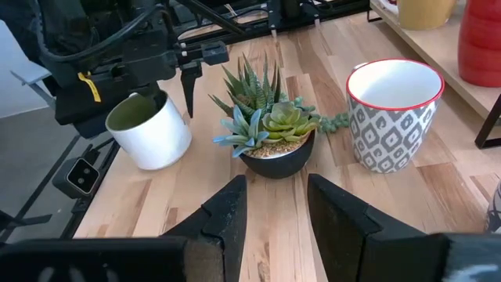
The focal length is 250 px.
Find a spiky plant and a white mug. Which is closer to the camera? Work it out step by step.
Spiky plant: at (254, 95), depth ≈ 29.6 cm
White mug: at (149, 129), depth ≈ 33.8 cm
Depths: 29.6 < 33.8
Closer to the camera: spiky plant
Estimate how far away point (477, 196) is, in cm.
25.2
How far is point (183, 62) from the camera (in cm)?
32.8
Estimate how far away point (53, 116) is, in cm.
257.8
